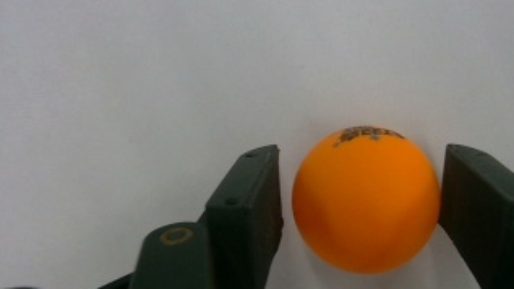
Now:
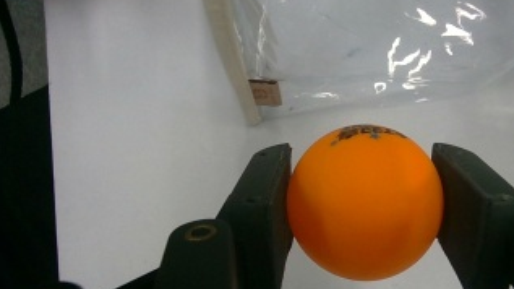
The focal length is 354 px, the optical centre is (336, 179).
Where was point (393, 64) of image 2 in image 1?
out of view
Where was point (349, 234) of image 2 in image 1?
moved
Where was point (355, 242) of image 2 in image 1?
moved
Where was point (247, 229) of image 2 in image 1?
on the gripper
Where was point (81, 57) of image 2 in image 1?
out of view
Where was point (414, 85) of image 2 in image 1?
out of view
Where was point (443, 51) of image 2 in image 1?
out of view
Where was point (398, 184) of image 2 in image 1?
moved
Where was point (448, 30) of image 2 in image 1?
out of view
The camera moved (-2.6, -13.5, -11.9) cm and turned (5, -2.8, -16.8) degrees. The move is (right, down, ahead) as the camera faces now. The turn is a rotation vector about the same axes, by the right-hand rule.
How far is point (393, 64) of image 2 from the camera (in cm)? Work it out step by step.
Match in image 1: out of view, so can't triangulate
Depth by eye ~ 26.6 cm
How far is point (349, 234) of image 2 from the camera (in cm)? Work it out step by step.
Match in image 1: it moved, so can't triangulate
Depth by eye ~ 8.7 cm
